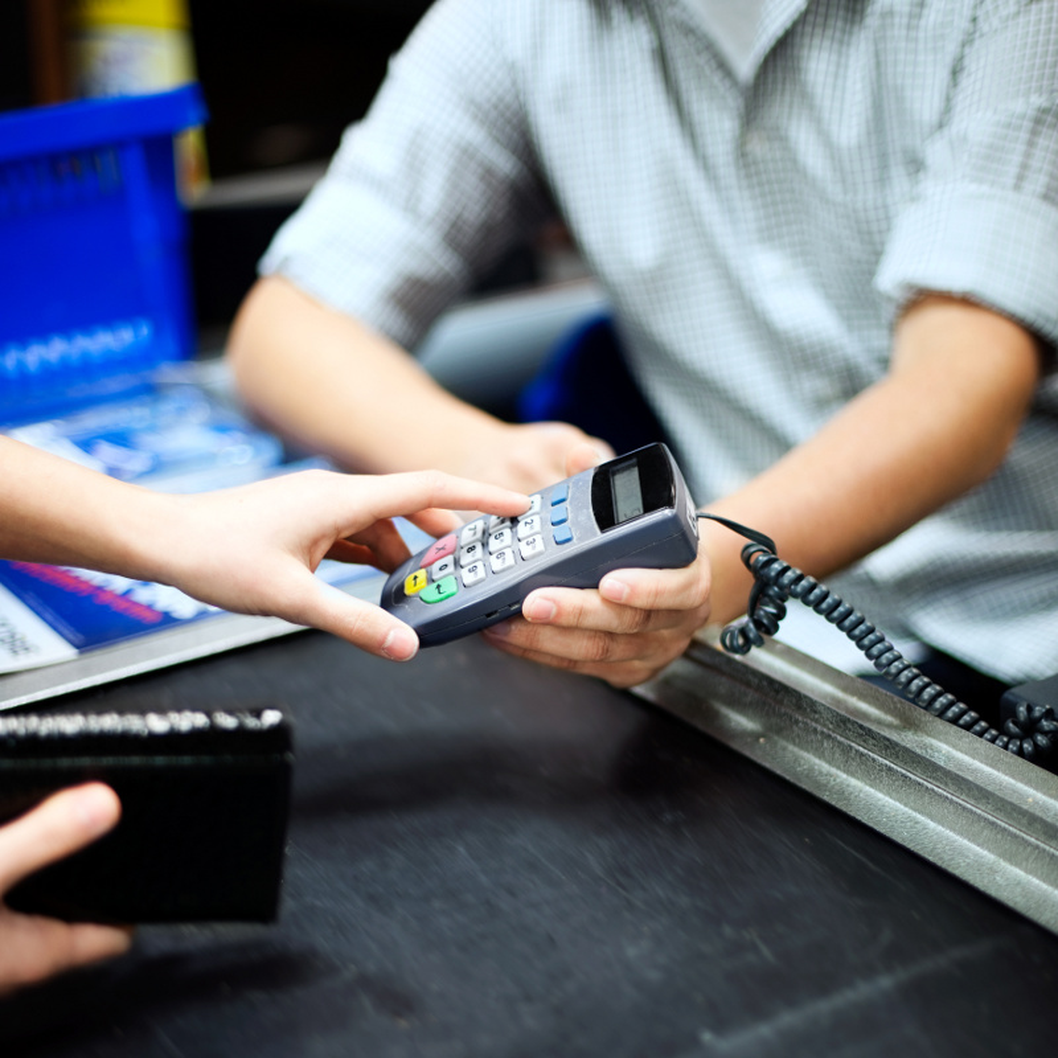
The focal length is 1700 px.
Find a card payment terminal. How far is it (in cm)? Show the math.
Pixel: (549, 545)
Edges: (390, 611), (687, 489)
Size in the image = √((687 - 390)² + (611 - 489)²) = 321 px
True size ≈ 14.0 cm
Distance from the camera = focal length × true size / size in the image = 1700 × 14.0 / 321 = 74.1 cm
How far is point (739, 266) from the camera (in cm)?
105.6
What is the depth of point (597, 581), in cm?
73.4
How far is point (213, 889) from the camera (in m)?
0.621
